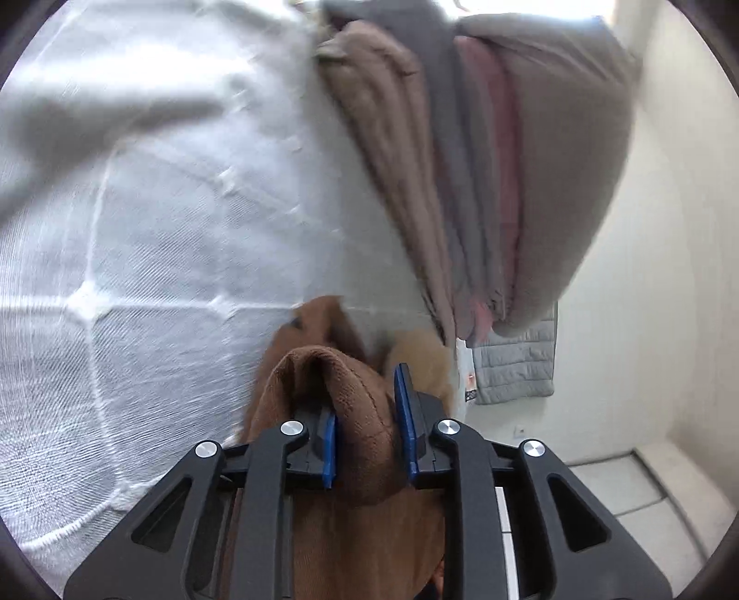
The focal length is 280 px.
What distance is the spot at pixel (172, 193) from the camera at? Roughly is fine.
4 in

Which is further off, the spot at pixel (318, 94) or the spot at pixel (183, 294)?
the spot at pixel (318, 94)

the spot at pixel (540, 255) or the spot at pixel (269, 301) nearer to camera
the spot at pixel (269, 301)

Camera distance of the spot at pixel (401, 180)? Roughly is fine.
15 in

